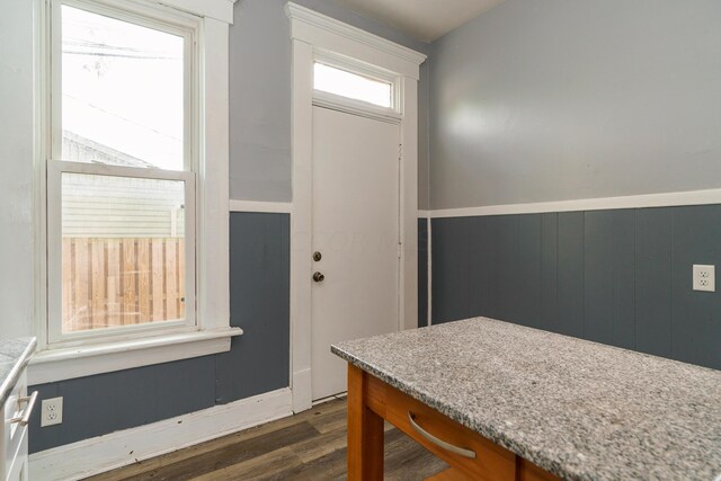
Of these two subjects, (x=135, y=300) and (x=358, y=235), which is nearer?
(x=135, y=300)

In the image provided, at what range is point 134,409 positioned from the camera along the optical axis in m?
1.88

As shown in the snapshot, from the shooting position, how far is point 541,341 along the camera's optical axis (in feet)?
3.52

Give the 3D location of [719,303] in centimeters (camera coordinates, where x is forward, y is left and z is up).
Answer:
(163, -163, -29)

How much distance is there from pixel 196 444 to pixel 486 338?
1787 mm

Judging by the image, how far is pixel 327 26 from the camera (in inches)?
96.7

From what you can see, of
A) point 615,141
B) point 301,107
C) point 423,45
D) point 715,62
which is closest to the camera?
point 715,62

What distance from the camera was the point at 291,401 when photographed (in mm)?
2340

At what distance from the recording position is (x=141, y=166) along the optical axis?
195cm

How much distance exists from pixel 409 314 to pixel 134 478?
79.2 inches

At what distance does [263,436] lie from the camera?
209 cm

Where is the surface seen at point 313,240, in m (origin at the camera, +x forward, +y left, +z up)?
(2.48, 0.32, 0.00)

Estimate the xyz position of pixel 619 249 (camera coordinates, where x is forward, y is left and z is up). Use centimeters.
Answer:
(195, -140, -5)

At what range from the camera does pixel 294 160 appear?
2.37 meters

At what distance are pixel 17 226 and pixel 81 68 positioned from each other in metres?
0.84

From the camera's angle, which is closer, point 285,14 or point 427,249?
point 285,14

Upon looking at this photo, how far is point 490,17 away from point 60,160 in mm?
2813

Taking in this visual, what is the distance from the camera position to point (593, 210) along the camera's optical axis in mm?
2057

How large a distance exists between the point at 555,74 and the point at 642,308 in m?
1.45

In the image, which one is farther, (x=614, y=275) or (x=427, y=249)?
(x=427, y=249)

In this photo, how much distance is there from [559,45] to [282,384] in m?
2.75

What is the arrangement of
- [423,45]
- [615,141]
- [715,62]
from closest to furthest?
[715,62], [615,141], [423,45]

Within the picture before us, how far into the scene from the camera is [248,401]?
2193mm
